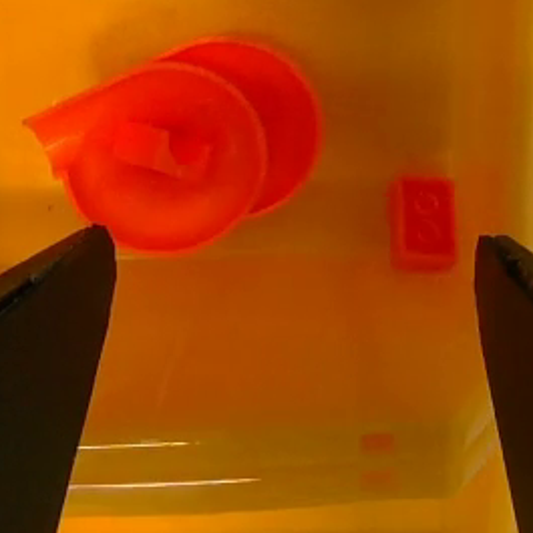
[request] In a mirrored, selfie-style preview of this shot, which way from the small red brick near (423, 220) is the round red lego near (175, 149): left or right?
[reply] Right.
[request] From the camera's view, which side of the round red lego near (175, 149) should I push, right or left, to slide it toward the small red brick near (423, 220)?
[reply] Left.
